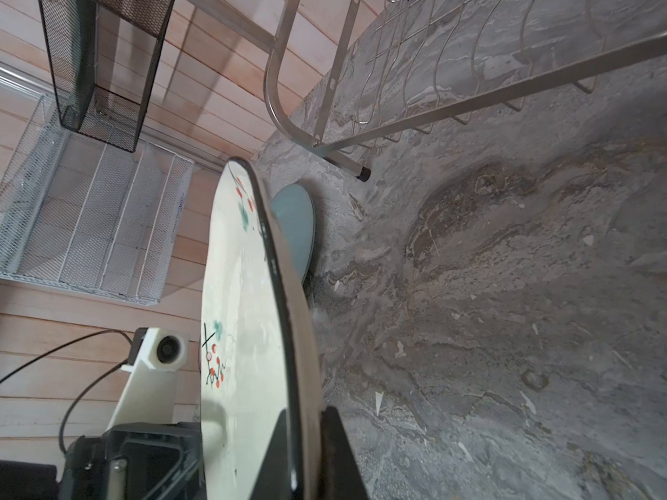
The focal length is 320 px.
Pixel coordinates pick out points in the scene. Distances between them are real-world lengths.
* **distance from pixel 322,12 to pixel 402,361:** 49.7 centimetres
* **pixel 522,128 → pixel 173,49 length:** 61.8 centimetres
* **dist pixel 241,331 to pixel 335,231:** 25.5 centimetres
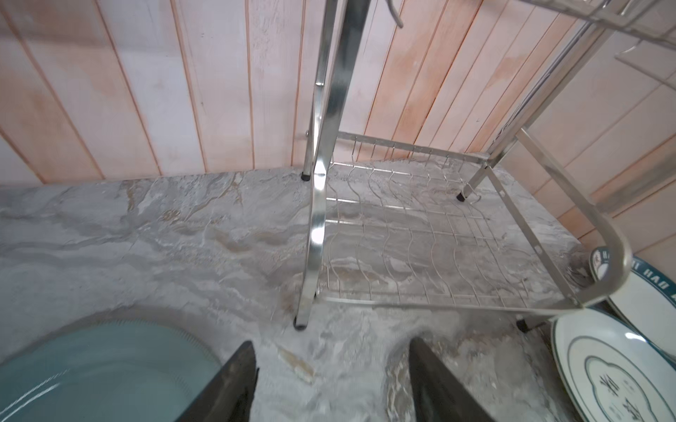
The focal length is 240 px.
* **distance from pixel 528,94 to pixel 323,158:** 63.7 centimetres
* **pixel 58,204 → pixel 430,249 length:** 50.6 centimetres
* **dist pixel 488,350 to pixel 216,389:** 34.7 centimetres
